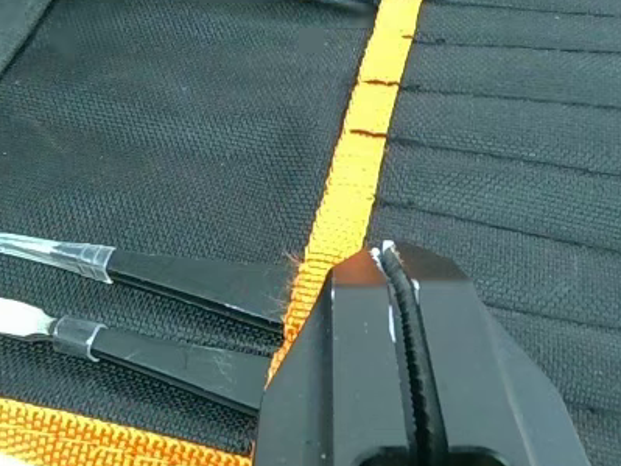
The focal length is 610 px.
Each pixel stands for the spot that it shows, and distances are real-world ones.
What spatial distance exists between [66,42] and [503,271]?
4.87 inches

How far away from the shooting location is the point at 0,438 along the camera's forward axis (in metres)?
0.110

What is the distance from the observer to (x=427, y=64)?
0.144 m

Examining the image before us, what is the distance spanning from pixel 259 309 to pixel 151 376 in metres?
0.022

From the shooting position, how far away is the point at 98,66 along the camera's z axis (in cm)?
15.3

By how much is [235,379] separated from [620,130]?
3.72 inches

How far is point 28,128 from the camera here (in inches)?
5.70

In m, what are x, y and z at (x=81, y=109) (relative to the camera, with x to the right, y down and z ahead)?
(-0.055, -0.029, 0.146)

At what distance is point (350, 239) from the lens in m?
0.117

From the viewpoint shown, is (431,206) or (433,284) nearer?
(433,284)

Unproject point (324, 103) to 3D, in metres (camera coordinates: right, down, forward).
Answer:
(0.003, -0.030, 0.139)

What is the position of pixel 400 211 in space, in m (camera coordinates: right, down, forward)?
(0.018, -0.004, 0.120)

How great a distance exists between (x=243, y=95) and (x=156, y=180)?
0.029 metres

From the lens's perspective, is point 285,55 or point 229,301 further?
point 285,55

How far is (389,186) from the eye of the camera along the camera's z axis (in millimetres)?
123

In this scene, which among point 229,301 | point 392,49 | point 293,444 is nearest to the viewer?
point 293,444

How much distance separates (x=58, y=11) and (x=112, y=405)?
11.0 cm

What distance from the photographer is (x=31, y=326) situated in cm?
11.2

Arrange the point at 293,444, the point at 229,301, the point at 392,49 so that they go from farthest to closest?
1. the point at 392,49
2. the point at 229,301
3. the point at 293,444

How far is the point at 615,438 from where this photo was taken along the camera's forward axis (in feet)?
0.308

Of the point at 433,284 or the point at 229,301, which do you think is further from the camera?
the point at 229,301

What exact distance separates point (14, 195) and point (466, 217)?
0.096 m

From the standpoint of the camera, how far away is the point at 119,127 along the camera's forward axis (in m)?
0.141
